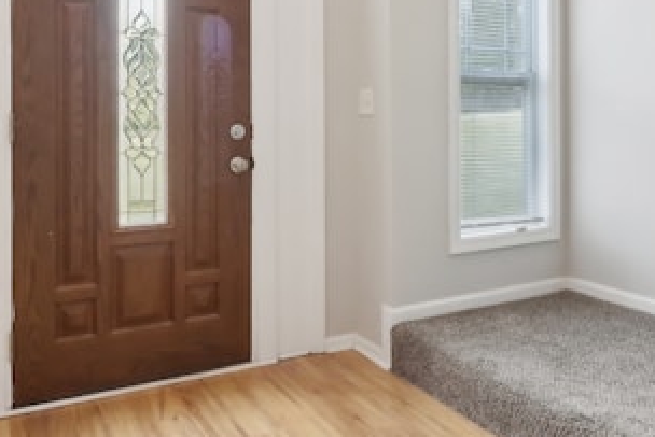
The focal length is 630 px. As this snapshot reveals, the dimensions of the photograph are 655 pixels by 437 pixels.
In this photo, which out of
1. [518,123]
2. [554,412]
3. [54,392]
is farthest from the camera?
[518,123]

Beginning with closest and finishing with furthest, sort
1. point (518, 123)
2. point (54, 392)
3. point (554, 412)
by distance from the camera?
point (554, 412) < point (54, 392) < point (518, 123)

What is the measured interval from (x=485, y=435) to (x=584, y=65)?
6.17 feet

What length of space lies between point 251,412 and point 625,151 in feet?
6.78

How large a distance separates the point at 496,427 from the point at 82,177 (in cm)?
178

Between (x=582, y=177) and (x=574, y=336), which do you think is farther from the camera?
(x=582, y=177)

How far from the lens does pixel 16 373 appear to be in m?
2.46

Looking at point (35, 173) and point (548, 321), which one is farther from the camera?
point (548, 321)

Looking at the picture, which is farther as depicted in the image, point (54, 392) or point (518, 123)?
point (518, 123)

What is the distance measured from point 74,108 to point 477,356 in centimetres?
182

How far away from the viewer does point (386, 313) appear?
2.89m

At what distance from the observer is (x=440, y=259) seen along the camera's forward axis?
299 cm

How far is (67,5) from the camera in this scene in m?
2.32

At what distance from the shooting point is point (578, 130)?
320cm

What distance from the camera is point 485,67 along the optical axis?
10.0 feet

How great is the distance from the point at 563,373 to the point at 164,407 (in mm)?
1484

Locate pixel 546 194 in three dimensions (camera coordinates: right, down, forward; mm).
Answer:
(1147, -138, 3281)

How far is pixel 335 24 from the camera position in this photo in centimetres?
282

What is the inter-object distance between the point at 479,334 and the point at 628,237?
94cm

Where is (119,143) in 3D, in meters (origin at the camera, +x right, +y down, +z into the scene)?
(-0.83, -0.31, 2.51)

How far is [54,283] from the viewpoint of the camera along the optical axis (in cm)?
247

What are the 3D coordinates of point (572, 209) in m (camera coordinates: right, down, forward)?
(1.29, -0.06, 3.30)

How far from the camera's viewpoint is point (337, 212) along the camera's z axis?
298 centimetres
